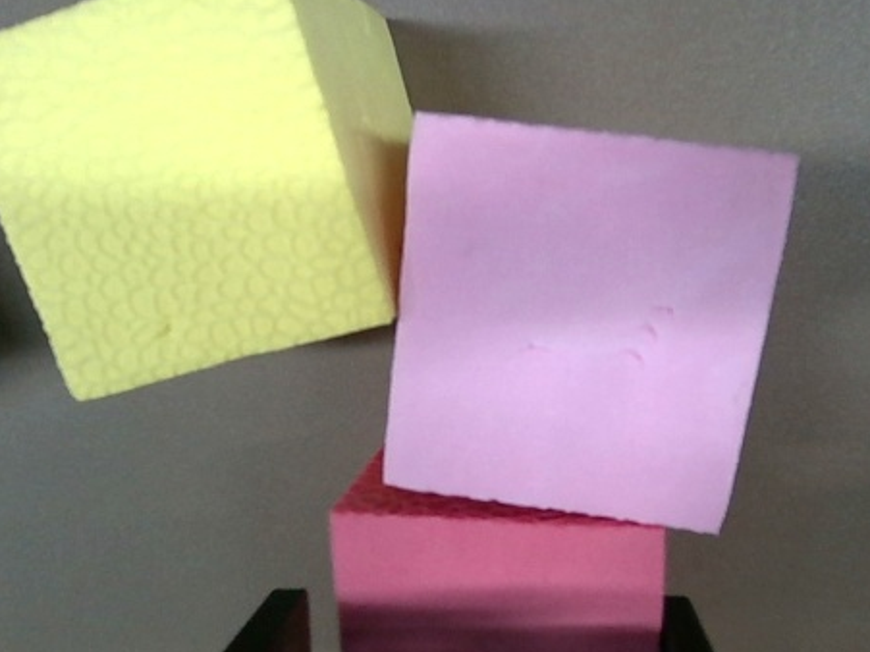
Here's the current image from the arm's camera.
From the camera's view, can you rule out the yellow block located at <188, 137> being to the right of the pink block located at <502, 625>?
yes
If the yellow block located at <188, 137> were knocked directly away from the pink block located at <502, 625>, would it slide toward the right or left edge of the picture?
left
